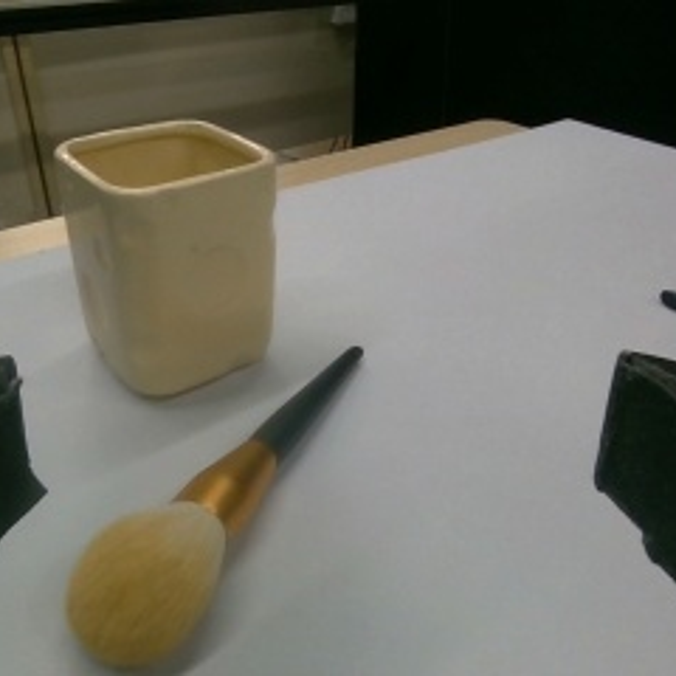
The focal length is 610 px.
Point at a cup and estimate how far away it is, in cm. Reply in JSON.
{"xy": [187, 288], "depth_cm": 26.5}
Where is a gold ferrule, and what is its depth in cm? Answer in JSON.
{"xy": [226, 488], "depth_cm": 22.5}
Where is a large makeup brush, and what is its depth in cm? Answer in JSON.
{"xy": [147, 567], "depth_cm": 18.7}
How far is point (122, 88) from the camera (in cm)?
151.3
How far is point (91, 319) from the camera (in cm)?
30.9
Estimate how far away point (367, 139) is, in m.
1.54
